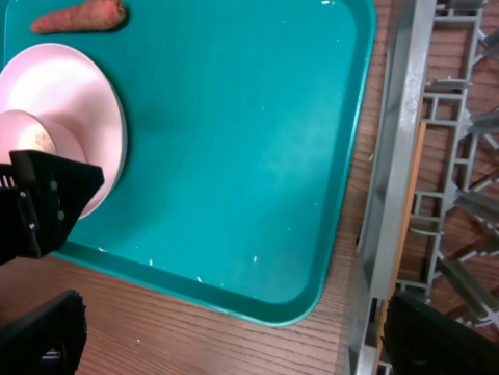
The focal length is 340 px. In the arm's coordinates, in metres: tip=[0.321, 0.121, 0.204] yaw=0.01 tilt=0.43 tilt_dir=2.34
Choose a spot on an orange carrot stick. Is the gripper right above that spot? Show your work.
Orange carrot stick: pixel (97, 15)
Going straight down, the gripper lands at: (308, 199)
Error right in the picture ~ -0.197 m
Error up in the picture ~ 0.166 m
Picture right, in the arm's axes = (cos(yaw), sin(yaw)) = (cos(0.01), sin(0.01)) = (1.000, 0.010)
Picture up, in the arm's axes = (-sin(yaw), cos(yaw)) = (-0.010, 1.000)
Move = error right * picture right + error up * picture up = -0.197 * (1.000, 0.010) + 0.166 * (-0.010, 1.000) = (-0.199, 0.164) m
Target = tip + move = (0.321, 0.121) + (-0.199, 0.164) = (0.122, 0.285) m
Length of the move = sqrt((-0.199)**2 + 0.164**2) = 0.258 m
Lined up (within 0.02 m)? 0.258 >= 0.02, so no
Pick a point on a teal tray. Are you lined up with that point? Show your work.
Teal tray: pixel (235, 73)
Going straight down, the gripper lands at: (308, 199)
Error right in the picture ~ -0.068 m
Error up in the picture ~ 0.110 m
Picture right, in the arm's axes = (cos(yaw), sin(yaw)) = (cos(0.01), sin(0.01)) = (1.000, 0.010)
Picture up, in the arm's axes = (-sin(yaw), cos(yaw)) = (-0.010, 1.000)
Move = error right * picture right + error up * picture up = -0.068 * (1.000, 0.010) + 0.110 * (-0.010, 1.000) = (-0.069, 0.109) m
Target = tip + move = (0.321, 0.121) + (-0.069, 0.109) = (0.252, 0.230) m
Length of the move = sqrt((-0.069)**2 + 0.109**2) = 0.129 m
Lined up (within 0.02 m)? 0.129 >= 0.02, so no
